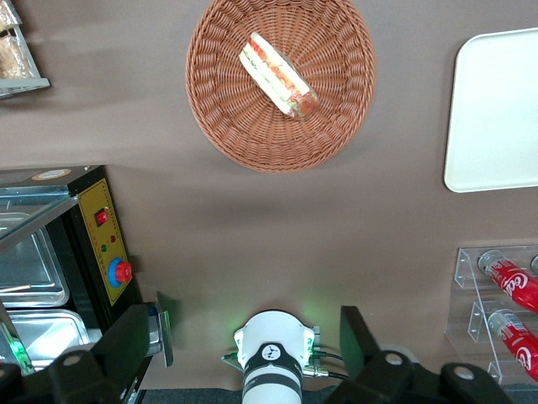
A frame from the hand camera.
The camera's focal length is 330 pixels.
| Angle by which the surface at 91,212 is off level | 89° |
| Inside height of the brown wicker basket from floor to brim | 4.6 cm |
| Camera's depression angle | 67° |
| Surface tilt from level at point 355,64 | 63° |
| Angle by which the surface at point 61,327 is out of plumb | 89° |
